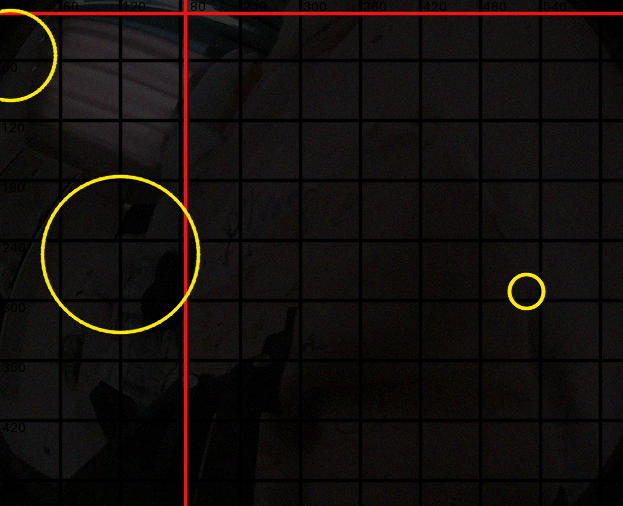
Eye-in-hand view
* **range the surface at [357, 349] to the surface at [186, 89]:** 143.3 centimetres.
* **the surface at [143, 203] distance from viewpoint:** 137.1 centimetres.
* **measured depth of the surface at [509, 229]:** 7.1 centimetres.
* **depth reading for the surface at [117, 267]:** 83.6 centimetres.
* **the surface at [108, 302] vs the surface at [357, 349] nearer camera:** The surface at [357, 349].
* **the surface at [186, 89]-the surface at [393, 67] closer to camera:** The surface at [393, 67].
